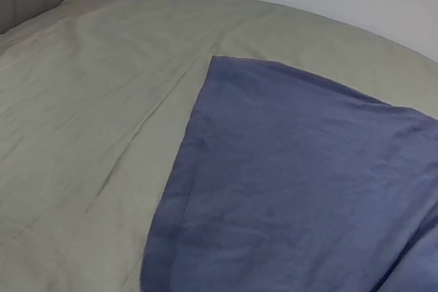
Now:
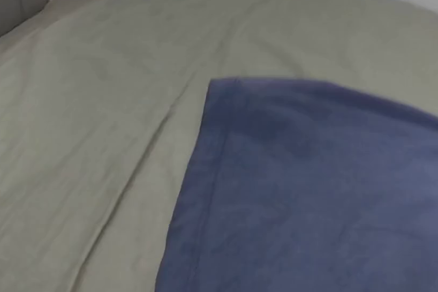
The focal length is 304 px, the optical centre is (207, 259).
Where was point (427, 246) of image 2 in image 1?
[333, 141]
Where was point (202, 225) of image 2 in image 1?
[208, 116]
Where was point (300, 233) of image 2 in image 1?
[259, 125]
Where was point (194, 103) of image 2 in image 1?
[200, 70]
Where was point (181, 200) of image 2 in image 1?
[196, 107]
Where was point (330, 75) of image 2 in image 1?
[284, 67]
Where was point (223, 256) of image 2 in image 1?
[220, 128]
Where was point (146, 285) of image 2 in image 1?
[180, 134]
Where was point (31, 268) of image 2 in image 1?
[107, 127]
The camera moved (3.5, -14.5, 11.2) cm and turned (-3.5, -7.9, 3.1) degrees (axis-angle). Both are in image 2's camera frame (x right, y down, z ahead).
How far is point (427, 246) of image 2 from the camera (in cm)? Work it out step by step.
Match in image 1: (333, 141)
Lens distortion: too large to triangulate
Estimated depth ≈ 15.2 cm
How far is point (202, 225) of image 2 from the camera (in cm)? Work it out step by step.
Match in image 1: (208, 116)
Lens distortion: too large to triangulate
Estimated depth ≈ 16.4 cm
